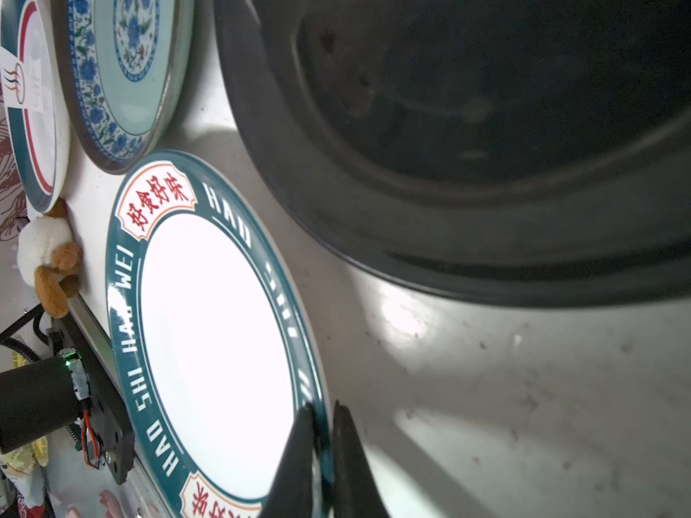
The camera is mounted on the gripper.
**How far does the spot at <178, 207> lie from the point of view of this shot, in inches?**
5in.

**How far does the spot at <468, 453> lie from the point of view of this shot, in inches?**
3in.

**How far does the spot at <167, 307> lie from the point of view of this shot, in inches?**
6in.

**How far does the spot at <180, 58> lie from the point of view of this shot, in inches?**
4in.

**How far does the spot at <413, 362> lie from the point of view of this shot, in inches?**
3in.

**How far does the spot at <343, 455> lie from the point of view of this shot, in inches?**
3in.

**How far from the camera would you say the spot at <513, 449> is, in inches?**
3in.

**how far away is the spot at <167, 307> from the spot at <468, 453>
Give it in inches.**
6in.

